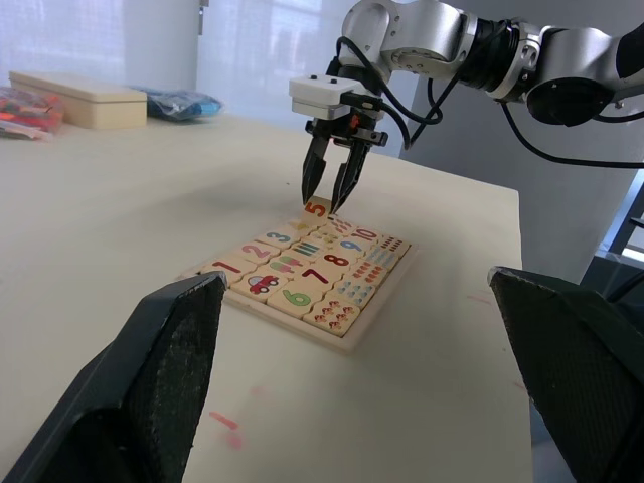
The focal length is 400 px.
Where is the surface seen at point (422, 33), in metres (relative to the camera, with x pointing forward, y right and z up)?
(0.345, 0.091, 0.181)

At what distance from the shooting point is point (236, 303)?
0.26m

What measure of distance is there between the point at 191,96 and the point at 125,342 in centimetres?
77.1

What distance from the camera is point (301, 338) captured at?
0.24 meters

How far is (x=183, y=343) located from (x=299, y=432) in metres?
0.12

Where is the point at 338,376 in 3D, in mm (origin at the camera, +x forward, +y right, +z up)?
(213, 10, -74)

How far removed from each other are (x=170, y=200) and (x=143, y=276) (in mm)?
146

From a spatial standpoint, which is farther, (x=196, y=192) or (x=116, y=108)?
(x=116, y=108)

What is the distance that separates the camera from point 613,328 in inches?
2.59

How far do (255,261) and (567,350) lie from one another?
252 mm

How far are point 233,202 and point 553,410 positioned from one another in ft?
1.23

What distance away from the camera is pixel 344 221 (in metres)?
0.42

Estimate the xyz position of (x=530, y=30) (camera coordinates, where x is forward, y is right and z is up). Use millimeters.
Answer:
(349, 189, 186)

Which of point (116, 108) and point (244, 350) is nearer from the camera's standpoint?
point (244, 350)

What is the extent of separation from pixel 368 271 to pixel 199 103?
564mm

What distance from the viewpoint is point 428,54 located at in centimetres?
35.5

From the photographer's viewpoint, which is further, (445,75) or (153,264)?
(445,75)

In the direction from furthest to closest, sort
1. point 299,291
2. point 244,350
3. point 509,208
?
point 509,208 → point 299,291 → point 244,350

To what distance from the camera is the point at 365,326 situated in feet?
0.85

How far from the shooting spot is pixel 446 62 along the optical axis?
1.181 ft

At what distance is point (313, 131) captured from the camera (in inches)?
15.23

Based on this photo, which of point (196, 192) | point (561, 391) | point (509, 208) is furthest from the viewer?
point (509, 208)

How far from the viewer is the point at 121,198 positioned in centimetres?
37.2
